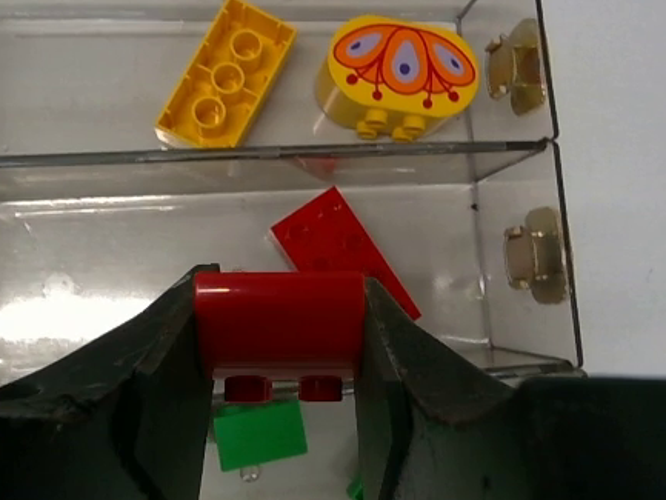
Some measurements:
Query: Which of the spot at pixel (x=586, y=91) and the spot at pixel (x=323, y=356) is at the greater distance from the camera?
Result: The spot at pixel (x=586, y=91).
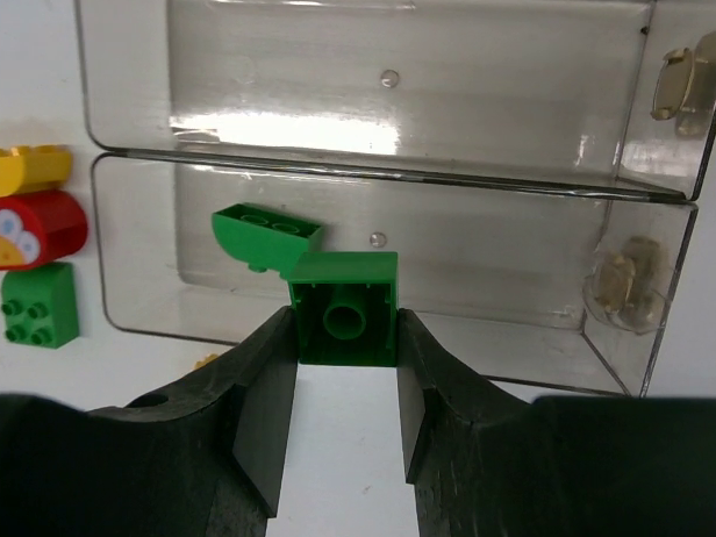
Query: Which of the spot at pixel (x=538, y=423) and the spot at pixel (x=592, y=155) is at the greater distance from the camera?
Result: The spot at pixel (x=592, y=155).
